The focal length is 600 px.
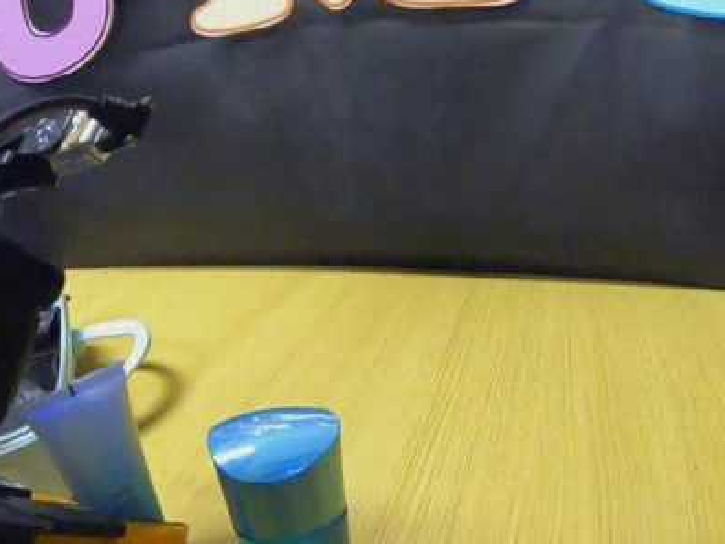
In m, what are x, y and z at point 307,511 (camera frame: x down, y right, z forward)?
(0.082, -0.017, 0.163)

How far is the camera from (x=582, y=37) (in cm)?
53.6

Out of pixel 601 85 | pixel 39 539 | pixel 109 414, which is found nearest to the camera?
pixel 39 539

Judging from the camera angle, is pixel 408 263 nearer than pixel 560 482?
No

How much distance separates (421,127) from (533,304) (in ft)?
0.777

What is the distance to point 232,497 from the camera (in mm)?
162

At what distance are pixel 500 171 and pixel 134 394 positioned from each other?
435mm

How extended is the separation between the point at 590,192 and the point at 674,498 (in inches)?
15.28

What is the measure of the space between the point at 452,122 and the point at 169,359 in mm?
390

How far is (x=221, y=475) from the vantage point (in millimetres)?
161

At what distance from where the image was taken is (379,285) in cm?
63.3

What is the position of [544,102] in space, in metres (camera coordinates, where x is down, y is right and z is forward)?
(-0.207, 0.184, 0.567)

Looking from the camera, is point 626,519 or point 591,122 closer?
point 626,519

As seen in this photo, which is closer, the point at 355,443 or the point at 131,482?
the point at 131,482

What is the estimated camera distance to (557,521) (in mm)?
285

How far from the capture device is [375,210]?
0.652m

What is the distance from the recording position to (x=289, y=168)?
65.7 centimetres

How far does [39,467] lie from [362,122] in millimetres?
490

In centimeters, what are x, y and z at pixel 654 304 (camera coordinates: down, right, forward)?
(2.3, 29.8, 54.9)

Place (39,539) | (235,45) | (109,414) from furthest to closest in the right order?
(235,45) → (109,414) → (39,539)

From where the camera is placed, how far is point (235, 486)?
15.8 centimetres

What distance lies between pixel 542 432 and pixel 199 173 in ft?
1.698

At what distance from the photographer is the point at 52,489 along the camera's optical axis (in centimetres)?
30.0
